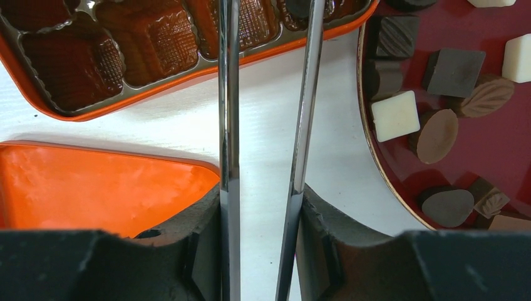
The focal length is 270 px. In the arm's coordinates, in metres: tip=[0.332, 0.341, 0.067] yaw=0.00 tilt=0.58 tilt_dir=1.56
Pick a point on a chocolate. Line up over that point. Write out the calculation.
Chocolate: pixel (454, 64)
Where the gripper would land: (261, 151)
Offset right in the image: about 0.116 m
Offset up in the image: about 0.063 m
Image right, in the arm's axes = (cos(yaw), sin(yaw)) = (cos(0.00), sin(0.00)) = (1.000, 0.000)
Image up, in the arm's axes = (-sin(yaw), cos(yaw)) = (0.000, 1.000)
Move = offset right * image right + offset up * image up = 0.116 * (1.000, 0.000) + 0.063 * (0.000, 1.000) = (0.116, 0.063) m
New position = tip + move = (0.332, 0.341) + (0.116, 0.063) = (0.448, 0.404) m
Length of the move = sqrt(0.116^2 + 0.063^2) = 0.132 m
Lined up before the move (within 0.02 m)? 0.132 >= 0.02, so no
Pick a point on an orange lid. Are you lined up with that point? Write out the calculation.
Orange lid: pixel (72, 187)
Where the gripper would land: (261, 151)
Offset right in the image: about -0.150 m
Offset up in the image: about -0.031 m
Image right, in the arm's axes = (cos(yaw), sin(yaw)) = (cos(0.00), sin(0.00)) = (1.000, 0.000)
Image up, in the arm's axes = (-sin(yaw), cos(yaw)) = (0.000, 1.000)
Move = offset right * image right + offset up * image up = -0.150 * (1.000, 0.000) + (-0.031) * (0.000, 1.000) = (-0.150, -0.031) m
New position = tip + move = (0.332, 0.341) + (-0.150, -0.031) = (0.182, 0.310) m
Length of the move = sqrt((-0.150)^2 + (-0.031)^2) = 0.153 m
Lined up (within 0.02 m)? 0.153 >= 0.02, so no
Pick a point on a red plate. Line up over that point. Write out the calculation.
Red plate: pixel (489, 153)
Where the gripper would land: (261, 151)
Offset right in the image: about 0.165 m
Offset up in the image: about 0.001 m
Image right, in the arm's axes = (cos(yaw), sin(yaw)) = (cos(0.00), sin(0.00)) = (1.000, 0.000)
Image up, in the arm's axes = (-sin(yaw), cos(yaw)) = (0.000, 1.000)
Move = offset right * image right + offset up * image up = 0.165 * (1.000, 0.000) + 0.001 * (0.000, 1.000) = (0.165, 0.001) m
New position = tip + move = (0.332, 0.341) + (0.165, 0.001) = (0.497, 0.342) m
Length of the move = sqrt(0.165^2 + 0.001^2) = 0.165 m
Lined up before the move (within 0.02 m)? 0.165 >= 0.02, so no
